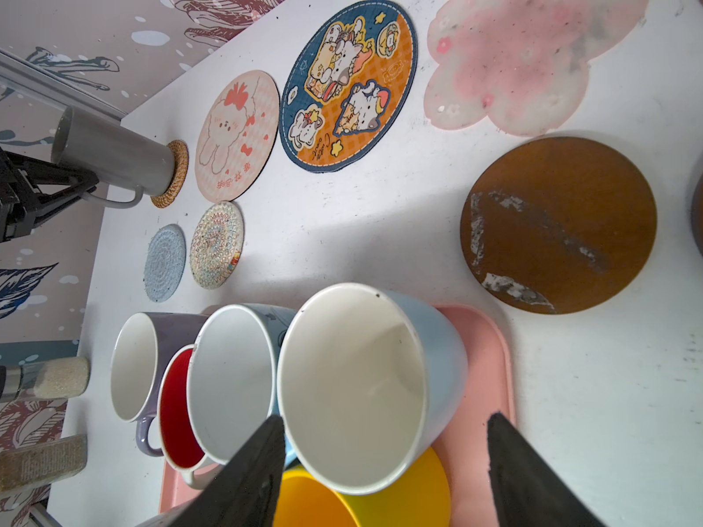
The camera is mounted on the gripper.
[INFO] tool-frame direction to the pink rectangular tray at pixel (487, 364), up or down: Down.
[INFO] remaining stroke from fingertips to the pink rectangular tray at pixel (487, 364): 8.8 centimetres.
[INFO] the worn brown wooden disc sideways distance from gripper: Right: 10.9 centimetres.
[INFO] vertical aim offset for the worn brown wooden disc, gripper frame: Up: 2.3 centimetres.
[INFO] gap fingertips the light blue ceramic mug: 4.3 centimetres.
